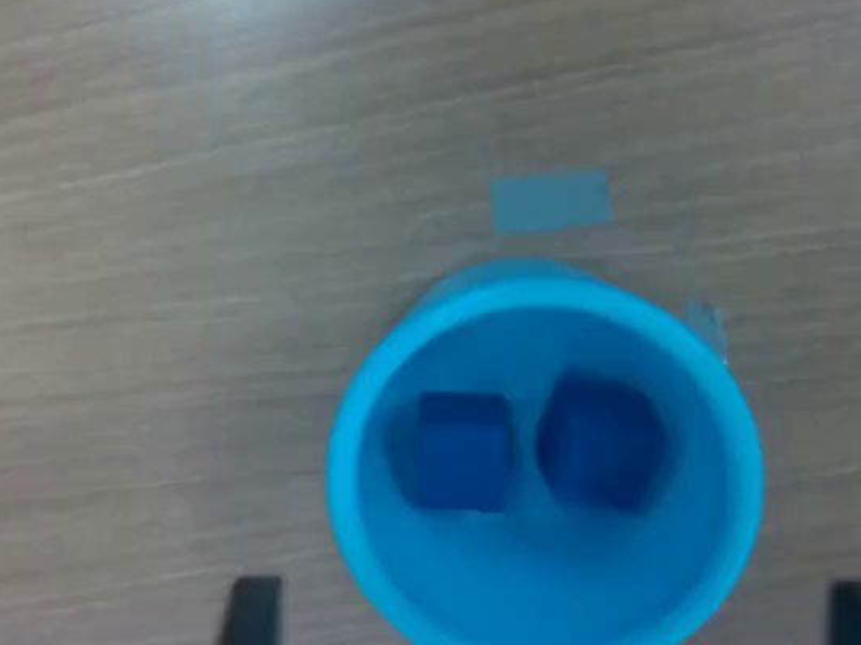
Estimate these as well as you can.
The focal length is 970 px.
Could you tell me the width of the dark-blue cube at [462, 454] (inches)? Side to side, the width of the dark-blue cube at [462, 454] is about 1.0 inches.
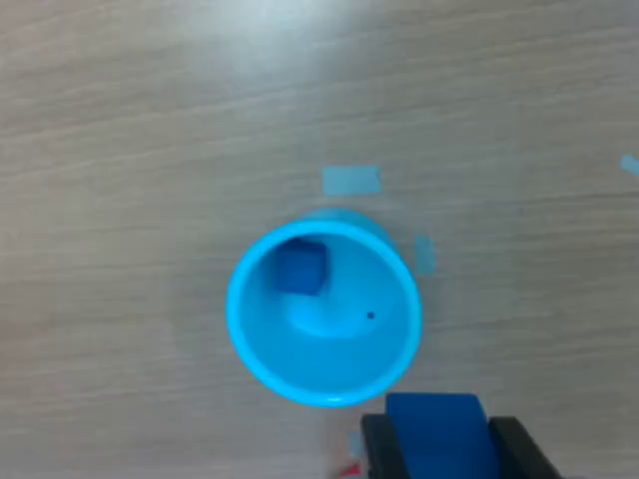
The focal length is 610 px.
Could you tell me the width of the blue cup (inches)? Side to side, the width of the blue cup is about 3.9 inches.
